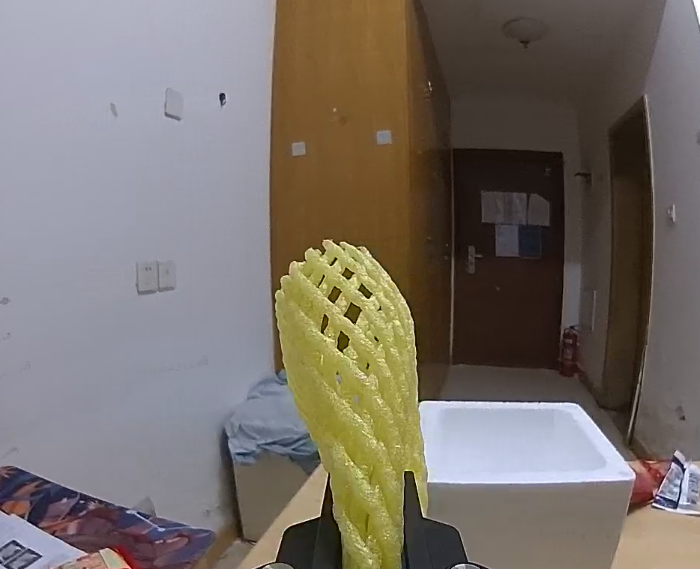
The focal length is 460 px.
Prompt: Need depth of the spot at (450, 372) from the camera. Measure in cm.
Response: Somewhere near 395.1 cm.

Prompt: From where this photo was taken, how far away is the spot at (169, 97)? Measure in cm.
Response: Close to 126.4 cm.

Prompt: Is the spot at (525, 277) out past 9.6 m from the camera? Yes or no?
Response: No

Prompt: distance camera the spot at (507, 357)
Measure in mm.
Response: About 4132 mm.

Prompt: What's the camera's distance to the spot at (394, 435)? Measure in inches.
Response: Around 4.0 in.

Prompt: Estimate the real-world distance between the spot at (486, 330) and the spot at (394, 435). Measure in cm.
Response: Best guess: 429.0 cm.

